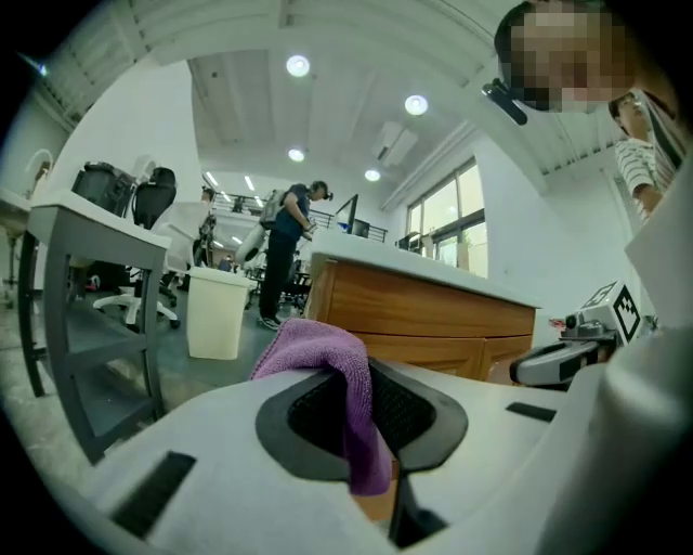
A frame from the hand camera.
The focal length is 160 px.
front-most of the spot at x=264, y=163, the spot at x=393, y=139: the spot at x=393, y=139
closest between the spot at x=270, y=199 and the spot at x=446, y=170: the spot at x=270, y=199
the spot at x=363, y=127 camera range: 13.2 ft
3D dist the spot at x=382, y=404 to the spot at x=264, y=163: 25.4 ft
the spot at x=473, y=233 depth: 10.6 ft
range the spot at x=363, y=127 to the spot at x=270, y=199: 16.1 ft
